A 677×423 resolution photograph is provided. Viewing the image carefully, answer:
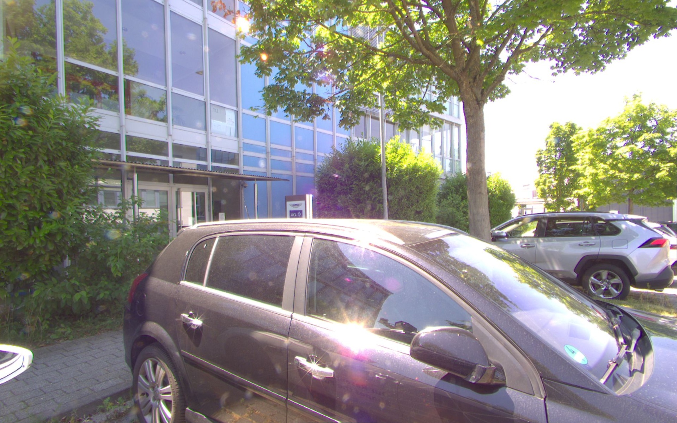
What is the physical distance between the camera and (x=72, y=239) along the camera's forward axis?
14.5 feet

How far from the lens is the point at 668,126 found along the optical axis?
1823cm

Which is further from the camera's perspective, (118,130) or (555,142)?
(555,142)

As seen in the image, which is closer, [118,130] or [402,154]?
[118,130]

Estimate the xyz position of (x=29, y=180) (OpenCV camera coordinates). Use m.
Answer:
(-3.59, -0.41, 4.01)

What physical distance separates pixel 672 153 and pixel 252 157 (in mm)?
21699

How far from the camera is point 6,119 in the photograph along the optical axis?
372cm

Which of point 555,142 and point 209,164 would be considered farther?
point 555,142

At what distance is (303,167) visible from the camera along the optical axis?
542 inches

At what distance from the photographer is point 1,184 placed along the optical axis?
147 inches

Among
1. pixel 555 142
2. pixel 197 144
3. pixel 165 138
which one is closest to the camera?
pixel 165 138

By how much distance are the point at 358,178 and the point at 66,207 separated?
7865 millimetres

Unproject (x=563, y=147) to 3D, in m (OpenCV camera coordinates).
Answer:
(15.87, -4.78, 24.39)

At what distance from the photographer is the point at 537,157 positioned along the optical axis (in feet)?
85.0

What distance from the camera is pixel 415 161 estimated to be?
35.7ft

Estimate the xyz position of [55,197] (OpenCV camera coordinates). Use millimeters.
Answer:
(-3503, -242, 4281)

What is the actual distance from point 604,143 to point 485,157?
790 inches

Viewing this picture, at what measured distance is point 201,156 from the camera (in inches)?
470

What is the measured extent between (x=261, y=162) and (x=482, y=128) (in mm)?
8629

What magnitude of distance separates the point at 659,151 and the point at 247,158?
2136 centimetres

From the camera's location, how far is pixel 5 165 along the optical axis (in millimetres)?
3714

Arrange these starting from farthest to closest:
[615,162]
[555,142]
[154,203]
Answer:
[555,142] > [615,162] > [154,203]

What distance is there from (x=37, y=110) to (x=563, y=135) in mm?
28584
